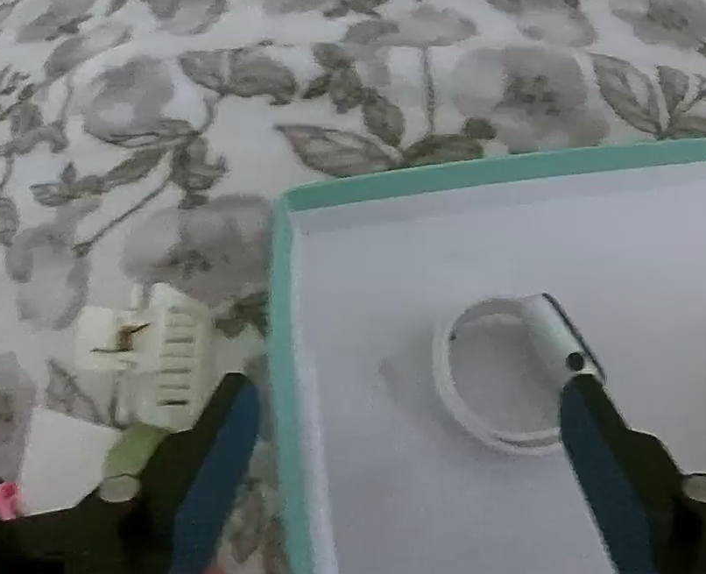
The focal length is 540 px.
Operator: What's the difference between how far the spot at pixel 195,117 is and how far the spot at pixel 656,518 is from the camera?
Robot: Just about 0.192 m.
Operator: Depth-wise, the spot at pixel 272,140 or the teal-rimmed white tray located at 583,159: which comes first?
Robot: That would be the teal-rimmed white tray located at 583,159.
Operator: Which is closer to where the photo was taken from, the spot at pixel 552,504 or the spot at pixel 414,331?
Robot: The spot at pixel 552,504 is nearer the lens.
